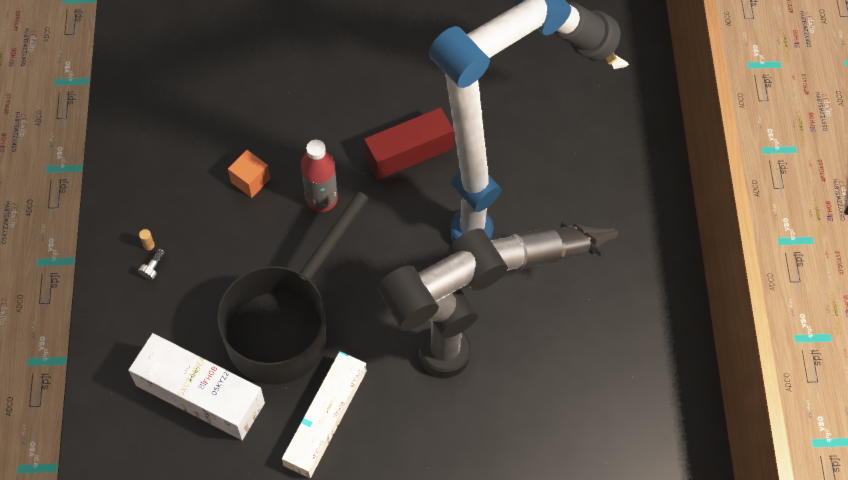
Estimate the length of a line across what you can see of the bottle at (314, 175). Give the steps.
True size ≈ 5.3 cm
Edge pixels: (303, 177), (335, 174)
Size in pixels = √((335 − 303)² + (177 − 174)²) = 32 px
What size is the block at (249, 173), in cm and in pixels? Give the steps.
True size ≈ 6.3 cm
Edge pixels: (236, 160), (262, 186)
Size in pixels = √((262 − 236)² + (186 − 160)²) = 37 px
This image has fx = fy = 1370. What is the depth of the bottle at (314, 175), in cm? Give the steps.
Depth = focal length × true size / size in pixels = 1370 × 5.3 / 32 = 226.9 cm
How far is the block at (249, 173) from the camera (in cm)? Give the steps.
Depth = focal length × true size / size in pixels = 1370 × 6.3 / 37 = 233.3 cm
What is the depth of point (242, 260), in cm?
231.3
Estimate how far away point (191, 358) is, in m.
2.155
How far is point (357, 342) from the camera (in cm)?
225.0
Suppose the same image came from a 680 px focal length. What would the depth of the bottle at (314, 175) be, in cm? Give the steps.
Depth = focal length × true size / size in pixels = 680 × 5.3 / 32 = 112.6 cm
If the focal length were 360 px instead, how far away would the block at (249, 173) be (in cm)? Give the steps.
Depth = focal length × true size / size in pixels = 360 × 6.3 / 37 = 61.3 cm
